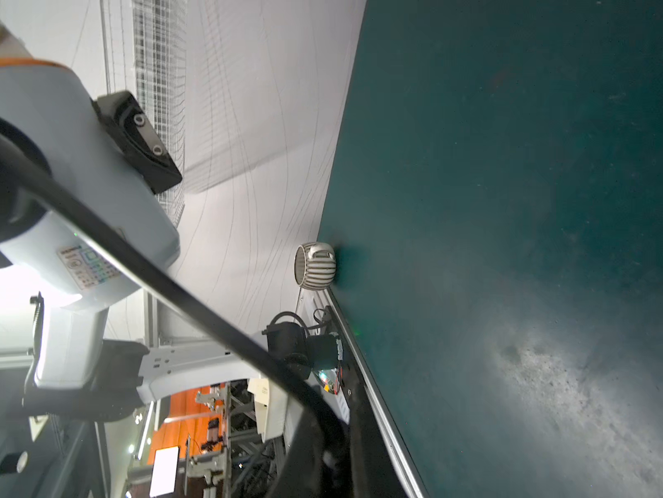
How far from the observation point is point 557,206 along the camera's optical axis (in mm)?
222

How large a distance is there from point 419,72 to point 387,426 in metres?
0.478

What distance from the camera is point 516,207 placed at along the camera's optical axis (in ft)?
0.833

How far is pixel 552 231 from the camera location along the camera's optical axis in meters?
0.225

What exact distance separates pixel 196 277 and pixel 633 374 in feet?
2.592

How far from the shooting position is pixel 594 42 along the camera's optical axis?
0.673ft

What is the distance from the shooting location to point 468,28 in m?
0.320

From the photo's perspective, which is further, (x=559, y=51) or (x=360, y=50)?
(x=360, y=50)

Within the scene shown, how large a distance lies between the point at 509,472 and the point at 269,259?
0.652 meters

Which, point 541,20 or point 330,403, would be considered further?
point 330,403

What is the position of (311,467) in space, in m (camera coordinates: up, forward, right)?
(-0.046, 0.064, -0.004)

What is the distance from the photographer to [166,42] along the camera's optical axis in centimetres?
52.0

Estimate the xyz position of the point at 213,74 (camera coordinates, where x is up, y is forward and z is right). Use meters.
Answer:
(0.334, 0.565, -0.241)

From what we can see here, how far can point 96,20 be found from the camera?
0.481 m

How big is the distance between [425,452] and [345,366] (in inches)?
8.23

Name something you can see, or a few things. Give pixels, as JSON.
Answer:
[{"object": "dryer", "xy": [67, 172]}]

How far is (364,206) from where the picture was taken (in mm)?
528

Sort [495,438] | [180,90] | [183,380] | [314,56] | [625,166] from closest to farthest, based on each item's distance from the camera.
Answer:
1. [625,166]
2. [495,438]
3. [183,380]
4. [180,90]
5. [314,56]
